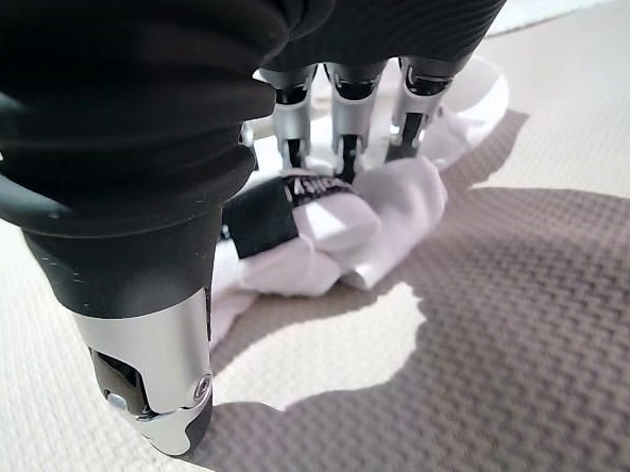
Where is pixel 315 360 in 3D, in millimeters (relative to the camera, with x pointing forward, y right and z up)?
(108, 0, -41)

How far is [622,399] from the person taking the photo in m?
0.082

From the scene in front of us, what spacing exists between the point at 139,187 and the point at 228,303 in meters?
0.082

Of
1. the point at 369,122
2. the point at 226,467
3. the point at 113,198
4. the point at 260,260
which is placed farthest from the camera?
the point at 369,122

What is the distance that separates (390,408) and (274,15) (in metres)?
0.095

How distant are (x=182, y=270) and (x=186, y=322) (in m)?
0.014

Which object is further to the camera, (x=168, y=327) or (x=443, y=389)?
(x=443, y=389)

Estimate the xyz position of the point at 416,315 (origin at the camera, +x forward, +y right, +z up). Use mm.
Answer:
(113, 35, -27)

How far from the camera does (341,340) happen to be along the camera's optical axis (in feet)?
0.369

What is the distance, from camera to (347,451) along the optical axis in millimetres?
86

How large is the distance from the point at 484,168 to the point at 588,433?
0.126m

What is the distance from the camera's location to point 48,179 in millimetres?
46

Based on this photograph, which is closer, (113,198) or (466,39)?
(113,198)

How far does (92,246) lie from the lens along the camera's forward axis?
5.2 cm

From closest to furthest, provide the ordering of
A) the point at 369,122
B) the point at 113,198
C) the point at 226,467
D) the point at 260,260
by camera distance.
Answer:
1. the point at 113,198
2. the point at 226,467
3. the point at 260,260
4. the point at 369,122

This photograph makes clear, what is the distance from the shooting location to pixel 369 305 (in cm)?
12.2

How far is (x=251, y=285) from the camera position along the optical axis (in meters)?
0.119

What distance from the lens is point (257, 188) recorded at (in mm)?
121

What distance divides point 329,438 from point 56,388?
10.8 centimetres

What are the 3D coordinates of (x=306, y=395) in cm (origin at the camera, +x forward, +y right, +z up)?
(9.9, -0.2, -4.9)

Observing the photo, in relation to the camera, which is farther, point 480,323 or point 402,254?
point 402,254

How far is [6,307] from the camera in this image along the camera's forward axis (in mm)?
164
